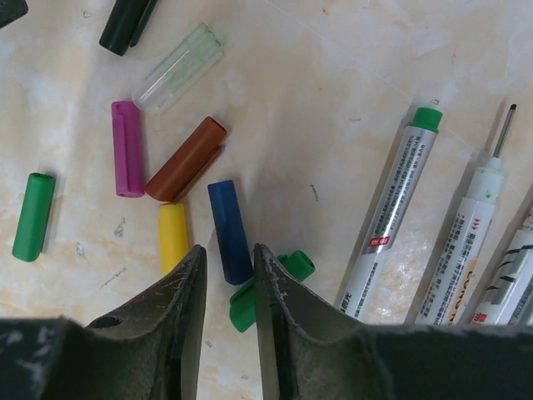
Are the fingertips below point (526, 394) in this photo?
No.
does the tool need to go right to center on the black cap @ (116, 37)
No.
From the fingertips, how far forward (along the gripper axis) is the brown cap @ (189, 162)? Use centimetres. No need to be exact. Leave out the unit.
3
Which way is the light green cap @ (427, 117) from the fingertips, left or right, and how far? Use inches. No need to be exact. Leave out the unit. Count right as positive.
3
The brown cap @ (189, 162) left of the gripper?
Yes.
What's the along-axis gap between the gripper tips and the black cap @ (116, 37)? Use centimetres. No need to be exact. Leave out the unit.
7
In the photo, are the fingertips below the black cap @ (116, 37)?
Yes.
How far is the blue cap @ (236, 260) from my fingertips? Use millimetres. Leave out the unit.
4
